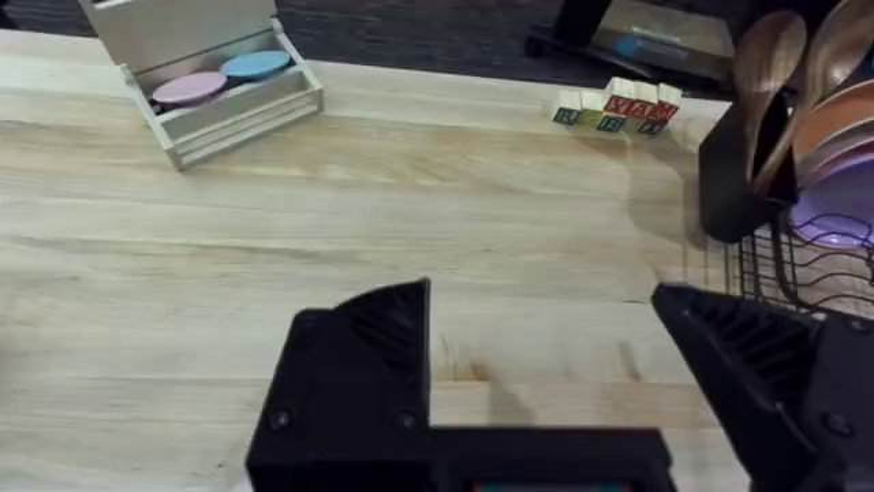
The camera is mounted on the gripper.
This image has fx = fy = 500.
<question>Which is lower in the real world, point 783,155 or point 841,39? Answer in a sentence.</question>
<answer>Point 783,155 is lower.</answer>
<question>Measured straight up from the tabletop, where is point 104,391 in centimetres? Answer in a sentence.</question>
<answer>Its height is 0.0 cm.</answer>
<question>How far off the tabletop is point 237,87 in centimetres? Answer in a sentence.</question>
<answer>It's 3.6 cm up.</answer>
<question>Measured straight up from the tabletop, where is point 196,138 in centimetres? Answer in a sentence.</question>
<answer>Its height is 2.4 cm.</answer>
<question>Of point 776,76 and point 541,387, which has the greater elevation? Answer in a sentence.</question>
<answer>Point 776,76 is higher.</answer>
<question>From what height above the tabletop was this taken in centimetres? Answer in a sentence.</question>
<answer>The camera is at 50.8 cm.</answer>
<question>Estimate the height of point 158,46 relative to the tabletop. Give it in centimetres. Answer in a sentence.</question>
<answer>It's 6.9 cm up.</answer>
